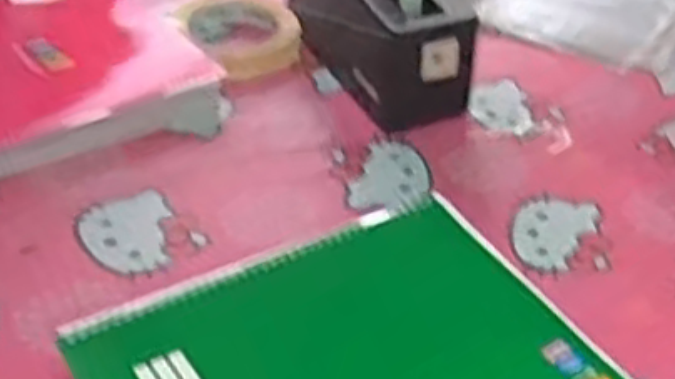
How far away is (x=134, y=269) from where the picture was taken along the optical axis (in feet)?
2.32

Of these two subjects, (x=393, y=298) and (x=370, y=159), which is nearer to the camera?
(x=393, y=298)

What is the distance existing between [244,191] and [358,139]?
10.8 centimetres

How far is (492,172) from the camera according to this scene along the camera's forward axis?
2.638ft

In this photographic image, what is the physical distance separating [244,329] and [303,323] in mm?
32

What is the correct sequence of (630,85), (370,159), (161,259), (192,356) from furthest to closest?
(630,85), (370,159), (161,259), (192,356)

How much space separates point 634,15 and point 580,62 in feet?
0.43

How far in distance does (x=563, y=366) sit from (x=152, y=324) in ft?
0.74

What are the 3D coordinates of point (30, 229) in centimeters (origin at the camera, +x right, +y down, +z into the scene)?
(-20.1, 2.7, 73.7)

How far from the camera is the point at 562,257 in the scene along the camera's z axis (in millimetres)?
723

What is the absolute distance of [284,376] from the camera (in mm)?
584

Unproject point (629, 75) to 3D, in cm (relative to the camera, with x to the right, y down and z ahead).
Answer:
(25.9, -10.2, 92.0)

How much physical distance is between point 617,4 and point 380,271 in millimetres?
539

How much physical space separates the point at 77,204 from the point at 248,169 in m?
0.12

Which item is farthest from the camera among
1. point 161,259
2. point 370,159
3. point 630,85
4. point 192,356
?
point 630,85

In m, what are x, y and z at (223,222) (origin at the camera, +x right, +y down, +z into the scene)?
(-0.077, 0.023, 0.745)

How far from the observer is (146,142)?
0.82 metres

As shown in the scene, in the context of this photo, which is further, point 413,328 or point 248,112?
point 248,112

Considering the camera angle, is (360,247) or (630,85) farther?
(630,85)

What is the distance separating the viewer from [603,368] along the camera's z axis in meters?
0.57

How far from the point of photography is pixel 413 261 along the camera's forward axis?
0.63 m

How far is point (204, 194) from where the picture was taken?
0.77 meters

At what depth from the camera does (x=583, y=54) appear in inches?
37.18
